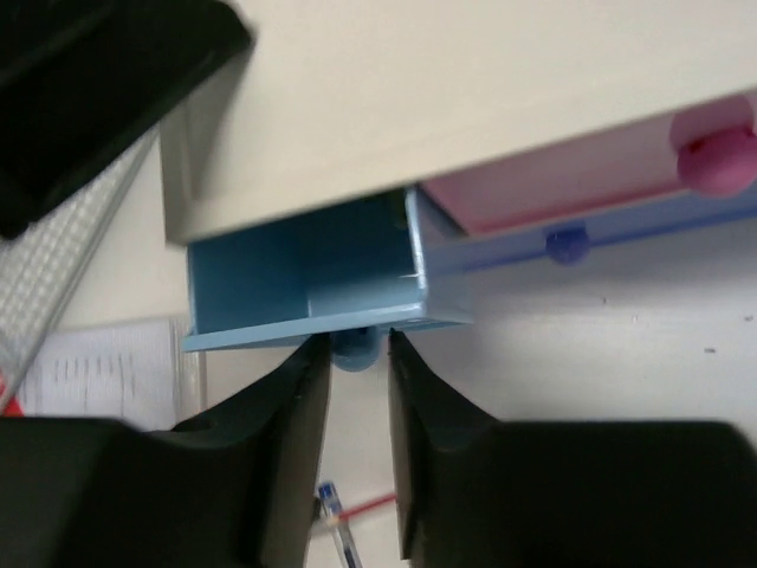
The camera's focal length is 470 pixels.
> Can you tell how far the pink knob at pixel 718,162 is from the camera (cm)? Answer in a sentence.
Seen from the camera, the pink knob at pixel 718,162 lies at a depth of 11.9 centimeters.
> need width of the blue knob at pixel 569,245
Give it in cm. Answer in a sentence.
The real width of the blue knob at pixel 569,245 is roughly 1.9 centimeters.
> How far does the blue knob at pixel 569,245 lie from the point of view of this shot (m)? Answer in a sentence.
Seen from the camera, the blue knob at pixel 569,245 lies at a depth of 0.208 meters.
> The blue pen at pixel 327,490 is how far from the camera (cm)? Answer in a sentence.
Looking through the camera, the blue pen at pixel 327,490 is about 28.0 centimeters away.
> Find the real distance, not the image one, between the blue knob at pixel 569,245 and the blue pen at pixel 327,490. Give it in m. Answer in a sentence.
The segment joining the blue knob at pixel 569,245 and the blue pen at pixel 327,490 has a length of 0.198 meters.
